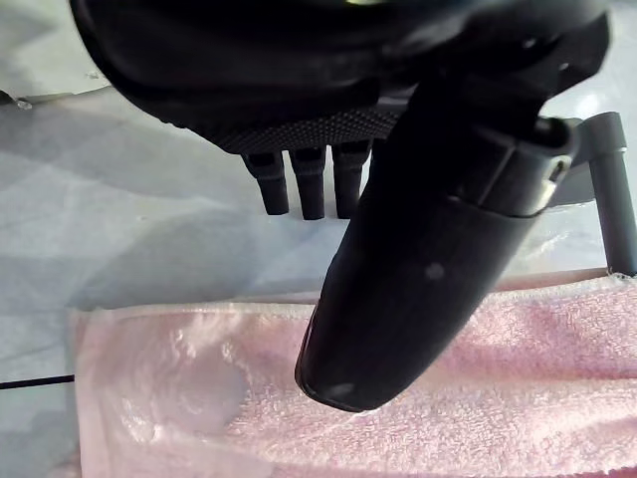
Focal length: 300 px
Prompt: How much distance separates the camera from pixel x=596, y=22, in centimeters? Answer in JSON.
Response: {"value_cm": 4.1}

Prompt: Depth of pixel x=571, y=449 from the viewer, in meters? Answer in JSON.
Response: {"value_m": 0.131}

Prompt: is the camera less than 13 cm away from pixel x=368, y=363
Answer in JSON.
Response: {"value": true}

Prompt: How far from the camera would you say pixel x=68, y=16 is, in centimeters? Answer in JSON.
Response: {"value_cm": 16.9}

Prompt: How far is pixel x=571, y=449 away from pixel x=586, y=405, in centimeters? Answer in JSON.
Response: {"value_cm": 2.0}

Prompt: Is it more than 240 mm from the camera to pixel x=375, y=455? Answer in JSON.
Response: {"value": false}

